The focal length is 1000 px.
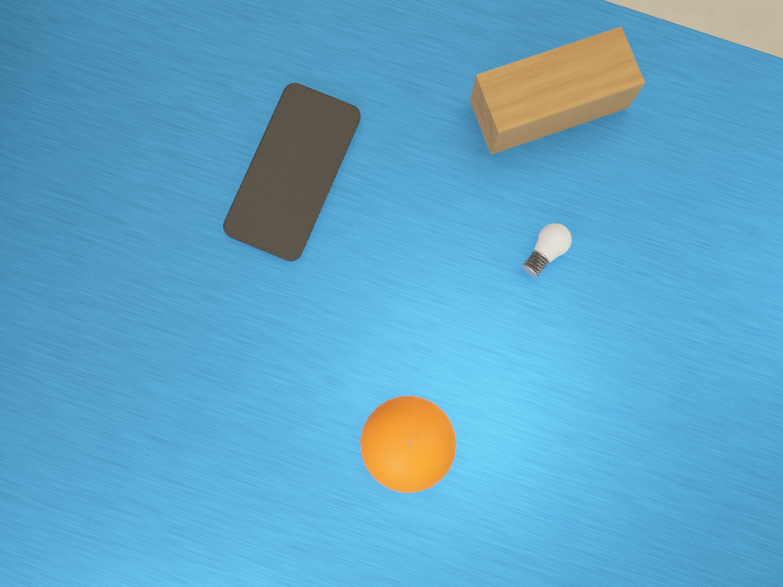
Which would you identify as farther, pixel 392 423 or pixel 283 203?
pixel 283 203

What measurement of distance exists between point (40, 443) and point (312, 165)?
31.8 centimetres

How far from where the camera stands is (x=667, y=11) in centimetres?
165.8

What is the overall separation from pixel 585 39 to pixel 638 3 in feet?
3.04

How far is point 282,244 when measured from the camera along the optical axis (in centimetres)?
83.0

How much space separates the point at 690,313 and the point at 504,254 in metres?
0.16

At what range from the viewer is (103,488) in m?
0.80

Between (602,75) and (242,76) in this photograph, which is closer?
(602,75)

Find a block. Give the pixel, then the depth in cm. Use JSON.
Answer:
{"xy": [556, 90], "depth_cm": 80.4}

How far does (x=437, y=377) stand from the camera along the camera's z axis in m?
0.82

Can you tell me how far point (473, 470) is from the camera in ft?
2.65

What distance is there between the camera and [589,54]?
31.88 inches

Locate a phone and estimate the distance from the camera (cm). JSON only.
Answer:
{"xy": [292, 171], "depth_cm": 84.0}

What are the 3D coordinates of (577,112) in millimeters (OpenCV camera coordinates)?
(153, -149, 820)

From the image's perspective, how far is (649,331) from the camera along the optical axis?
829 millimetres

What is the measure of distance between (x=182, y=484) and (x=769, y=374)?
48.9 centimetres

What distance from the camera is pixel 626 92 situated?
81.4 cm

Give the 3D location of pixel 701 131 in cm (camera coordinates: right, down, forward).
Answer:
(26.7, -14.0, 86.0)

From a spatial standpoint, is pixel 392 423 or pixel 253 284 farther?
pixel 253 284
